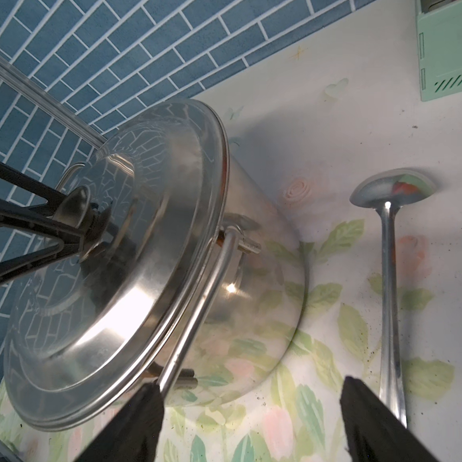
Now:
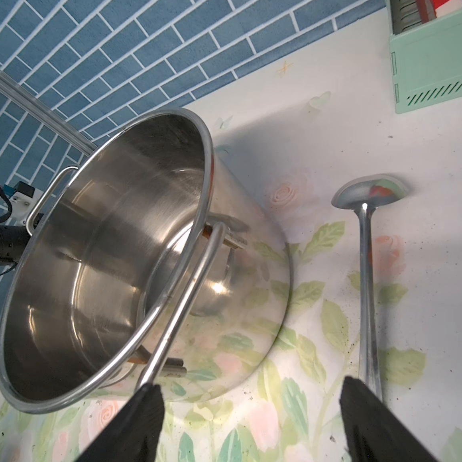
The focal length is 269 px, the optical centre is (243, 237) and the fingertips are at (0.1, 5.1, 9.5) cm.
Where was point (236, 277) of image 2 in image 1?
[247, 279]
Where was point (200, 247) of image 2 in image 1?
[213, 256]
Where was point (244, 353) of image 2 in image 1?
[257, 358]
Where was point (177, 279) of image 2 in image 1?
[188, 289]
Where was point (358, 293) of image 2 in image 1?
[379, 298]
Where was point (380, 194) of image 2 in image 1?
[404, 191]
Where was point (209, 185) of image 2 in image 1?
[220, 188]
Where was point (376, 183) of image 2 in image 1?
[400, 180]
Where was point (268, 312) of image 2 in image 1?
[282, 315]
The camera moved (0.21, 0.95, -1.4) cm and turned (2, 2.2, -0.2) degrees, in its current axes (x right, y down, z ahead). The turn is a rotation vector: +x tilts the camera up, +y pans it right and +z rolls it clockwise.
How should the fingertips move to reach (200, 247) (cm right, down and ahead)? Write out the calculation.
In image 1: (213, 256)
Lens distortion: small
Corrected for the turn = (213, 256) rotated by (-2, -2.2, 0.2) degrees = (202, 265)
Disparity in y = 265 - 247 = 18 px
Pixels from centre = 265 - 237 = 28 px
Depth = (focal length · move down - pixels from centre · move ahead) / disparity = (269 · 0.95 - 28 · (-1.4)) / 18 = (255.55 - (-39.2)) / 18 = 294.75 / 18 = 16.4 cm
Right of the camera = (x - centre x) · depth / focal length = (200 - 243) · 16.4 / 269 = -2.6 cm
Down from the camera = (y - centre y) · depth / focal length = (247 - 237) · 16.4 / 269 = 0.6 cm
From the fingertips = (right, down, depth) - fingertips = (-2.6, 0.6, 16.4) - (0.1, 5.1, 9.5) = (-2.7, -4.5, 6.9) cm
Between the fingers? no
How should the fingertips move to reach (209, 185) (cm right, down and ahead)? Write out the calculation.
In image 1: (220, 188)
Lens distortion: small
Corrected for the turn = (220, 188) rotated by (-2, -2.2, 0.2) degrees = (210, 197)
Disparity in y = 197 - 185 = 12 px
Pixels from centre = 197 - 237 = -40 px
Depth = (focal length · move down - pixels from centre · move ahead) / disparity = (269 · 0.95 - (-40) · (-1.4)) / 12 = (255.55 - 56) / 12 = 199.55 / 12 = 16.6 cm
Right of the camera ≈ -2.1 cm
Down from the camera ≈ -3.0 cm
From the fingertips = (right, down, depth) - fingertips = (-2.1, -3.0, 16.6) - (0.1, 5.1, 9.5) = (-2.2, -8.1, 7.1) cm
Between the fingers? no
